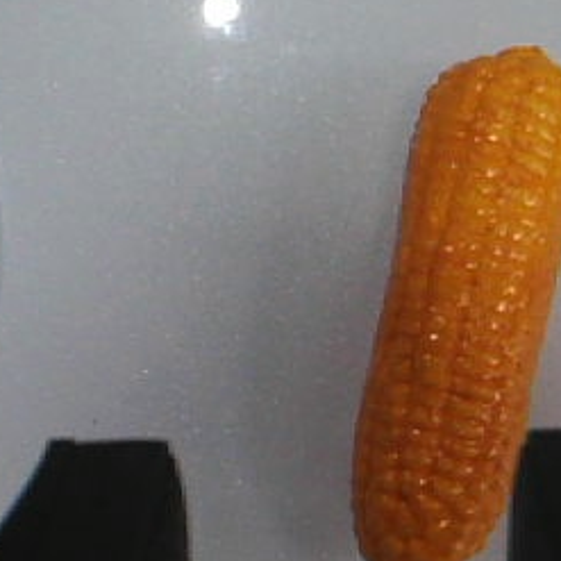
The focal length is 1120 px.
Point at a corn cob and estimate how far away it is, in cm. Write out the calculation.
Location: (503, 132)
Edge pixels: (383, 309), (541, 340)
Size in pixels = √((541 − 383)² + (340 − 309)²) = 161 px
Physical size ≈ 3.7 cm
Distance = focal length × physical size ÷ size in pixels = 1120 × 3.7 ÷ 161 = 25.7 cm
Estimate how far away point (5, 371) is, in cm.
31.5
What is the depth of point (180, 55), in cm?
33.9
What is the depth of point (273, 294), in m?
0.312
